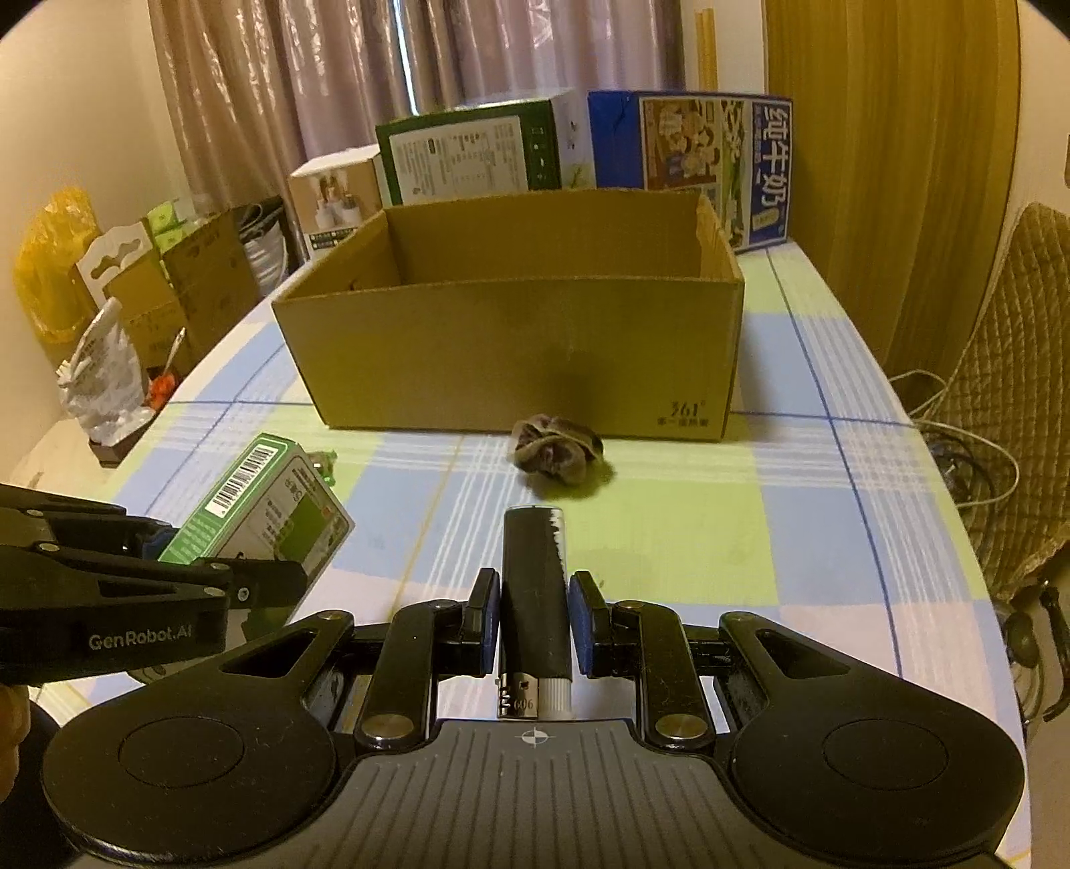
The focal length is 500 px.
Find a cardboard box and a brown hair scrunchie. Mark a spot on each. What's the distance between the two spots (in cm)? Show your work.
Cardboard box: pixel (522, 347), depth: about 32.5 cm
Brown hair scrunchie: pixel (558, 452), depth: about 31.7 cm
Offset across the image: about 7.3 cm
Depth offset = 32.5 - 31.7 = 0.8 cm
Total distance = sqrt(offset across the image^2 + depth offset^2) = sqrt(7.3^2 + 0.8^2) = 7.3 cm
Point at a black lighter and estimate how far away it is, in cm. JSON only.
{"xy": [535, 588], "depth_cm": 14.4}
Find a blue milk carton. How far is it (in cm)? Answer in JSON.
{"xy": [696, 161], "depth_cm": 48.1}
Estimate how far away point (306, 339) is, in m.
0.350
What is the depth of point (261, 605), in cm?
16.1
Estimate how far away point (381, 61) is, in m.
1.122
